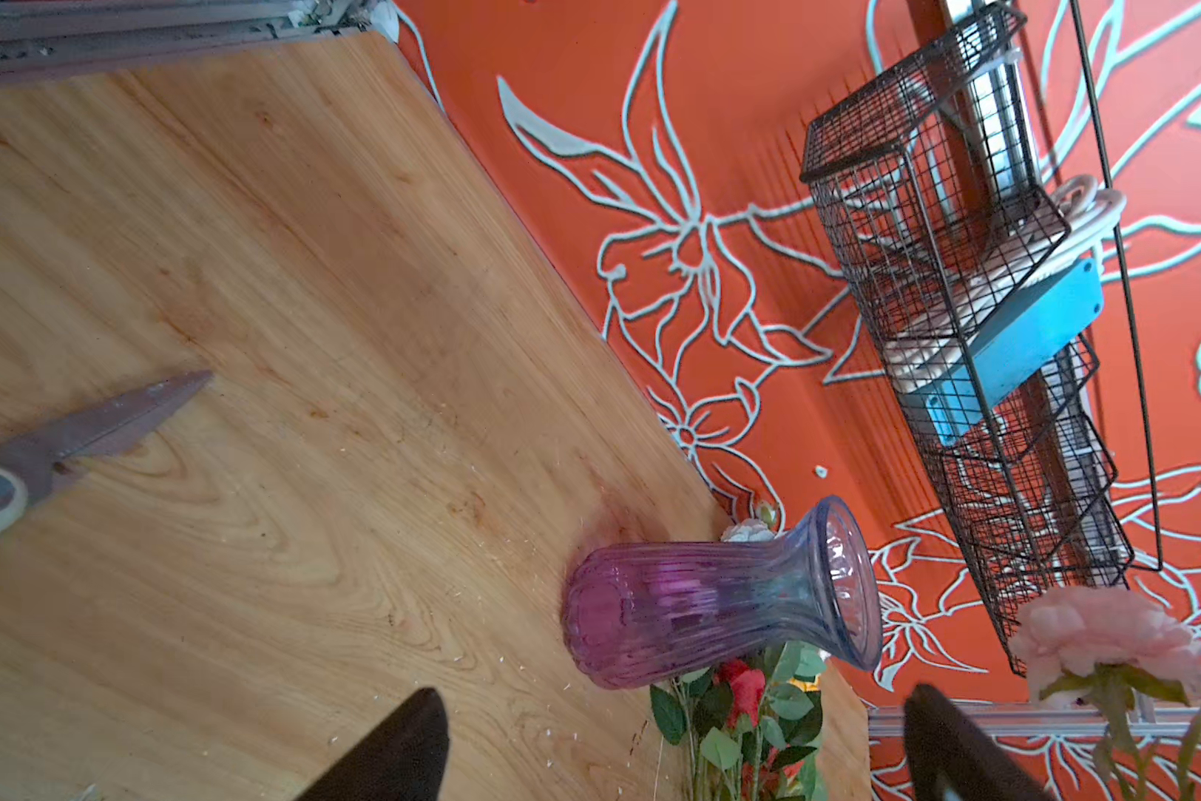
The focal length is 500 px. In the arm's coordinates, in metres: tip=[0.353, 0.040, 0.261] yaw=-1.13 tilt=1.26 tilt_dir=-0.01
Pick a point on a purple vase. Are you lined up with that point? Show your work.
Purple vase: at (719, 592)
Going straight down, the gripper lands at: (203, 748)
Offset right in the image ~ 0.206 m
Offset up in the image ~ 0.083 m
Image right, in the arm's axes = (cos(yaw), sin(yaw)) = (cos(-1.13), sin(-1.13)) = (0.427, -0.904)
Image up, in the arm's axes = (-sin(yaw), cos(yaw)) = (0.904, 0.427)
Move = offset right * image right + offset up * image up = 0.206 * (0.427, -0.904) + 0.083 * (0.904, 0.427) = (0.163, -0.151) m
New position = tip + move = (0.353, 0.040) + (0.163, -0.151) = (0.516, -0.111) m
Distance to move = sqrt(0.163**2 + (-0.151)**2) = 0.222 m
Lined up (within 0.02 m)? 0.222 >= 0.02, so no
